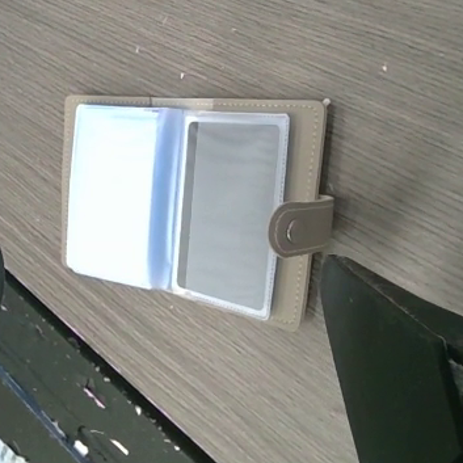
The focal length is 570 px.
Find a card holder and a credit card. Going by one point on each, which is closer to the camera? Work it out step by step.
Card holder: at (308, 146), depth ≈ 24.9 cm
Credit card: at (116, 193), depth ≈ 30.7 cm
Compare the depths: 24.9 < 30.7
Closer: card holder
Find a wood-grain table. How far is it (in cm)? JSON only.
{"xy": [462, 43], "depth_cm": 22.3}
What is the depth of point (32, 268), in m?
0.379
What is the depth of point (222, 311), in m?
0.293
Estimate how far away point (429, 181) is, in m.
0.232
